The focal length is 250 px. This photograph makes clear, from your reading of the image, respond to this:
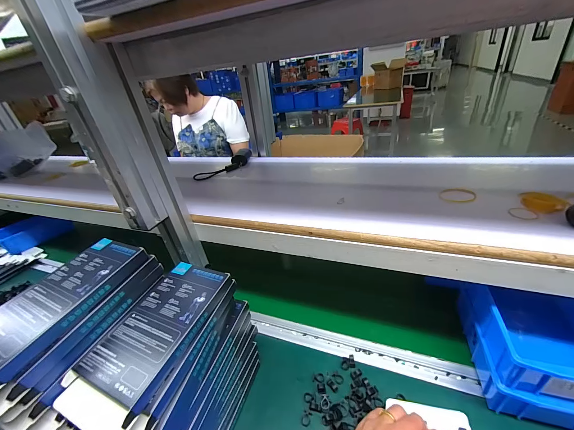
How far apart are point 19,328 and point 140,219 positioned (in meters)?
0.162

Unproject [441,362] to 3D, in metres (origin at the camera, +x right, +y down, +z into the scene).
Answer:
(0.249, 0.239, 0.411)

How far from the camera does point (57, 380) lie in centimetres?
26.1

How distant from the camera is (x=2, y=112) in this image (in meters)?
1.043

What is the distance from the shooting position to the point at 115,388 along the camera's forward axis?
0.248 m

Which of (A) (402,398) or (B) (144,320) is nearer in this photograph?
(B) (144,320)

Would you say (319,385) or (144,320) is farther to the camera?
(319,385)

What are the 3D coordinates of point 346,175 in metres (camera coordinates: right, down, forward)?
(0.146, -0.095, 0.619)

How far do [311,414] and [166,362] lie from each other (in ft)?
0.752

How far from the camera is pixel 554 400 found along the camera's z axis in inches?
11.48

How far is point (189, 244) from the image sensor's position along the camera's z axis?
44.4cm

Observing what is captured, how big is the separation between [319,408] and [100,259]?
0.365 m

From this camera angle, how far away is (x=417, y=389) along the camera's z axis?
0.376 m

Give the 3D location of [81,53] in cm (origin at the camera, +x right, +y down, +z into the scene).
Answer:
(-22.5, -17.7, 27.9)

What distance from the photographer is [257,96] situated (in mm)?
618

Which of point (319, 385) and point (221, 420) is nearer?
point (221, 420)

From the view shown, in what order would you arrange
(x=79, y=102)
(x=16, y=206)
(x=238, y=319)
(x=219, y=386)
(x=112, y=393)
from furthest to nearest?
(x=16, y=206), (x=238, y=319), (x=219, y=386), (x=79, y=102), (x=112, y=393)

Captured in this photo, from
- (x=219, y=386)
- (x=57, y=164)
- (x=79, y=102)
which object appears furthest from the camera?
(x=57, y=164)

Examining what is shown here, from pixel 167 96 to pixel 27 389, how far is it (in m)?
1.140

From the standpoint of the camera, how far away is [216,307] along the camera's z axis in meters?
0.331

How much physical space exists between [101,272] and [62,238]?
833 millimetres

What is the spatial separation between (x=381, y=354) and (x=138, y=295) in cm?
39.4

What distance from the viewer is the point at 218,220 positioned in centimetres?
42.9
